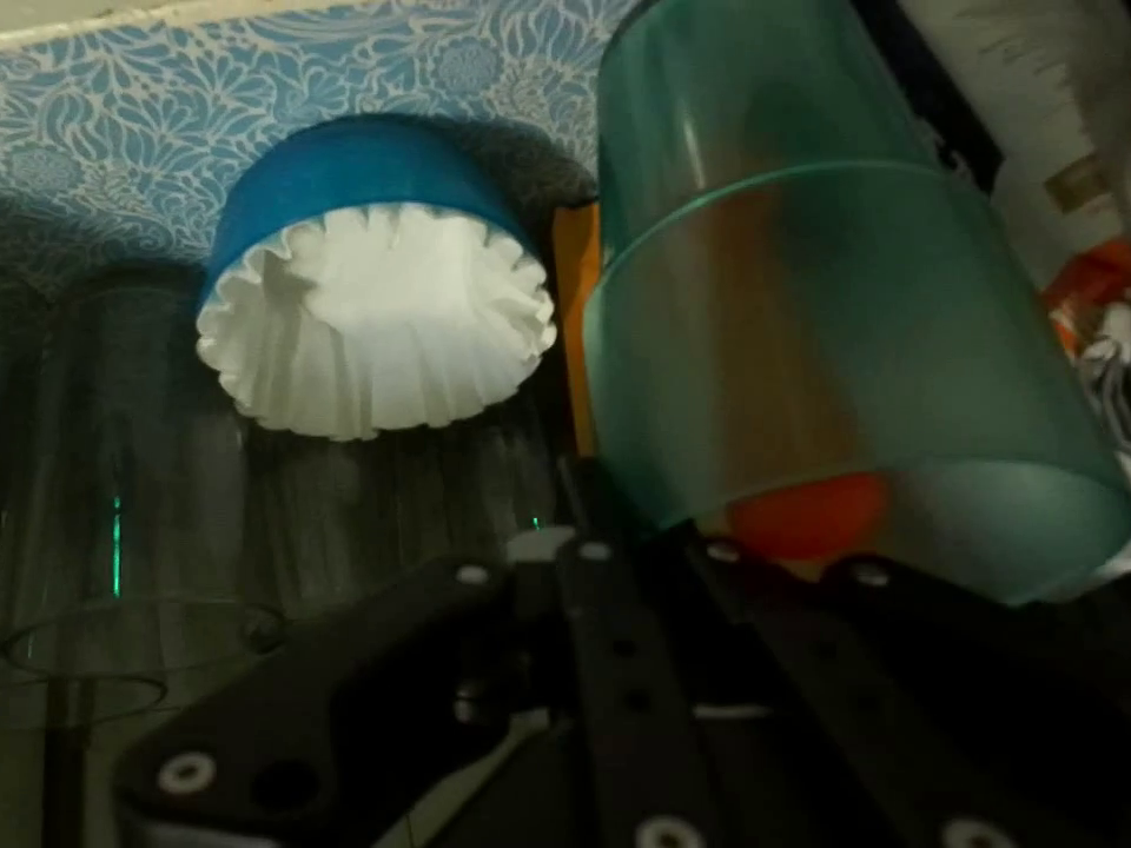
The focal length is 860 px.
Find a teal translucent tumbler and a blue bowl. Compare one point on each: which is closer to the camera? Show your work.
Teal translucent tumbler: pixel (822, 345), depth ≈ 13.4 cm
Blue bowl: pixel (366, 160), depth ≈ 25.6 cm
Comparison: 13.4 < 25.6
Answer: teal translucent tumbler
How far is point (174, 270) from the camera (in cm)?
31.6
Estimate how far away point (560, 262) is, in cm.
31.8
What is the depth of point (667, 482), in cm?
14.1
